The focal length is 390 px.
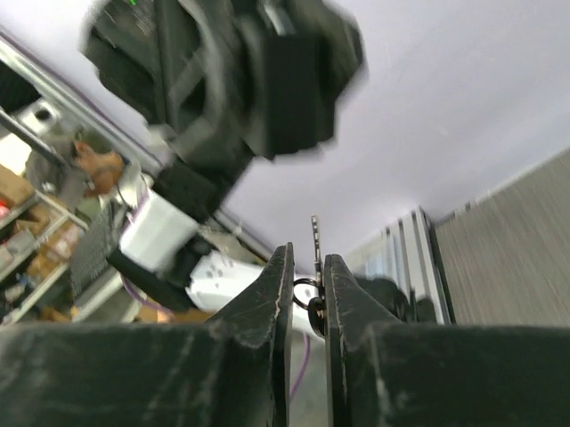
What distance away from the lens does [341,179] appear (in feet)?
2.265

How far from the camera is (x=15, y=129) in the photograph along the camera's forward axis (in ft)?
1.947

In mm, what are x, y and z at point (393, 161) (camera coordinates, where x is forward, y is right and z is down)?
(652, 187, -90)

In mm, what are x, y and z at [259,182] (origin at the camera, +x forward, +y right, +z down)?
(724, -45, -57)

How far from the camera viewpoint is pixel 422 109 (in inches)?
23.29

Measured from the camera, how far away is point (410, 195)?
0.683m

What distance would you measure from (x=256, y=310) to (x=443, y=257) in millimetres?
537

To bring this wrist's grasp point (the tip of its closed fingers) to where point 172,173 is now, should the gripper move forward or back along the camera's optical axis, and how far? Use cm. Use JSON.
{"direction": "forward", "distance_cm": 15.3}

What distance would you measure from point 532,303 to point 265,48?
1.462 ft

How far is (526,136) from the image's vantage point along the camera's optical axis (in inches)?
22.97

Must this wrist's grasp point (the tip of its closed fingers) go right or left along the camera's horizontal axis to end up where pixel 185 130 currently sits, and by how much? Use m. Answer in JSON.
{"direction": "left", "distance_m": 0.049}

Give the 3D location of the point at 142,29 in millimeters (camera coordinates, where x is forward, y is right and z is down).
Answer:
(238, -85, -110)

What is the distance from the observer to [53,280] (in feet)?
11.355

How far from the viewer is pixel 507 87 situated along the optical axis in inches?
21.58

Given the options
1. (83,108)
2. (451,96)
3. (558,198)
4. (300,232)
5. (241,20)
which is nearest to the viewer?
(241,20)

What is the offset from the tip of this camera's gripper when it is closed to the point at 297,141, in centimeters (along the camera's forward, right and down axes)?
(-5.7, -0.7, -3.4)

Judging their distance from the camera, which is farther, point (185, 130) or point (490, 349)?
point (185, 130)

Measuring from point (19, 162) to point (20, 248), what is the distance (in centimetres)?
92.6

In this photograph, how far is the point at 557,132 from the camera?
0.570 m

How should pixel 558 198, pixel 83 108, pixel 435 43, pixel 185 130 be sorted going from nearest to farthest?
pixel 185 130
pixel 558 198
pixel 435 43
pixel 83 108

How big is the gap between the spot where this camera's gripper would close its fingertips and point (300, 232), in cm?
63.0

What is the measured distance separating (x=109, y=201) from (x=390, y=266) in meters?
0.524

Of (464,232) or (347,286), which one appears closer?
(347,286)

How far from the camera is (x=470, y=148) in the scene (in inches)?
24.10

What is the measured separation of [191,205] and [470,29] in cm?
46.1

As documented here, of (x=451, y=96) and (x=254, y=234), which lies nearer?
(x=451, y=96)

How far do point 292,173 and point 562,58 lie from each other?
45.1cm
